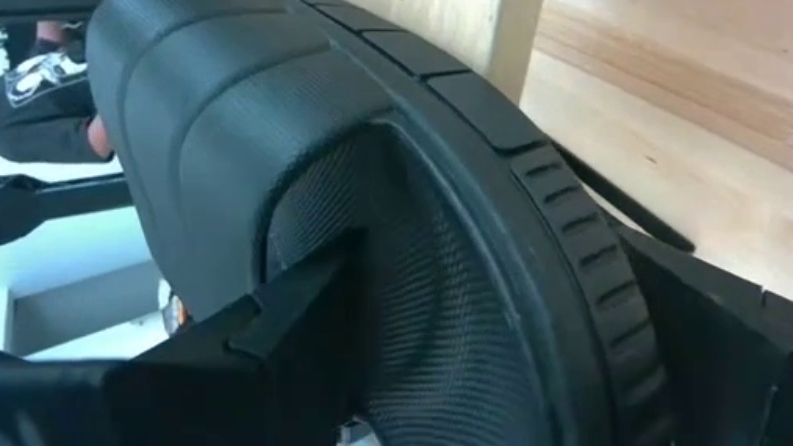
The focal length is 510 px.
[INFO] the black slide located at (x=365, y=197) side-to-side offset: 0.027 metres to the left
